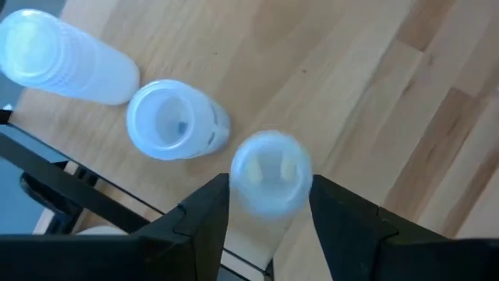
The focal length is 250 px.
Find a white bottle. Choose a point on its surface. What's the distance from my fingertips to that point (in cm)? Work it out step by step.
Where the fingertips would meet: pixel (274, 186), depth ≈ 11.0 cm
White bottle: pixel (56, 61), depth ≈ 10.5 cm
Ahead = object depth − fingertip depth = 10.5 − 11.0 = -0.5 cm
Right of the fingertips ≈ -9.2 cm
Down from the fingertips ≈ -5.3 cm
Distance = √(ahead² + right² + down²) = √((-0.5)² + (-9.2)² + (-5.3)²) = 10.6 cm
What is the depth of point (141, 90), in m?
0.10
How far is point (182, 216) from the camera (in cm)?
6.7
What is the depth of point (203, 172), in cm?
15.9
